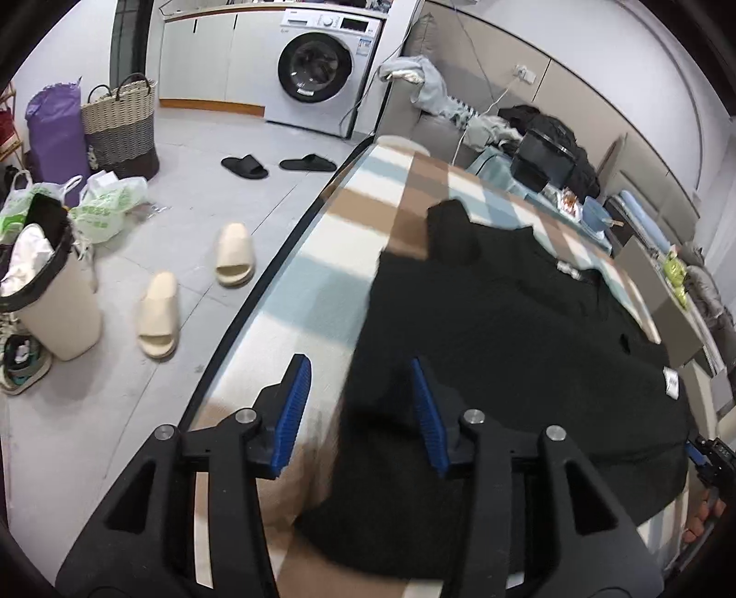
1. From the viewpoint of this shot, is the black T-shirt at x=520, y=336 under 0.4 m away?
Yes.
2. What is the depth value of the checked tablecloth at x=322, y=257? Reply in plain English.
The checked tablecloth at x=322, y=257 is at a depth of 0.215 m.
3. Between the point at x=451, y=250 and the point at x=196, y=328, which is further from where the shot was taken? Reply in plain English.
Of the point at x=196, y=328 and the point at x=451, y=250, the one with the larger depth is the point at x=196, y=328.
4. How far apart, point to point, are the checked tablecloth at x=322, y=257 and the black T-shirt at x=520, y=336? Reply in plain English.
The estimated distance from the black T-shirt at x=520, y=336 to the checked tablecloth at x=322, y=257 is 0.160 m.
